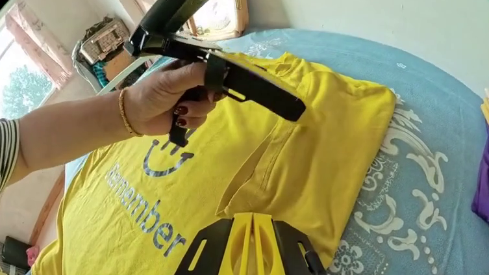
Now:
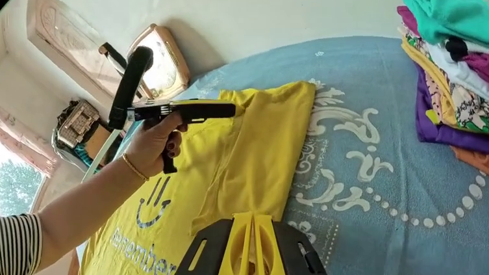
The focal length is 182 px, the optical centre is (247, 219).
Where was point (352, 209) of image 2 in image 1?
[405, 253]
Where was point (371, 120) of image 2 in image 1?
[441, 166]
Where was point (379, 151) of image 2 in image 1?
[440, 202]
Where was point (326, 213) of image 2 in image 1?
[381, 246]
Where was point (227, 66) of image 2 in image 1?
[293, 31]
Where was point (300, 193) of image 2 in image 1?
[360, 212]
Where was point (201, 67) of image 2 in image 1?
[263, 21]
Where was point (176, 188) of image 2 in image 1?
[205, 142]
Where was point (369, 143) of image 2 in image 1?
[434, 189]
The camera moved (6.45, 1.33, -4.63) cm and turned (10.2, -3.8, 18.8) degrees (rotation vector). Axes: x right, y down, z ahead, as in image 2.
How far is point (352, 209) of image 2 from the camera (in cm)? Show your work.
In image 1: (405, 253)
Lens distortion: too large to triangulate
Estimated depth ≈ 17.6 cm
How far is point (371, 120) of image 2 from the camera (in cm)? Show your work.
In image 1: (441, 166)
Lens distortion: too large to triangulate
Estimated depth ≈ 20.2 cm
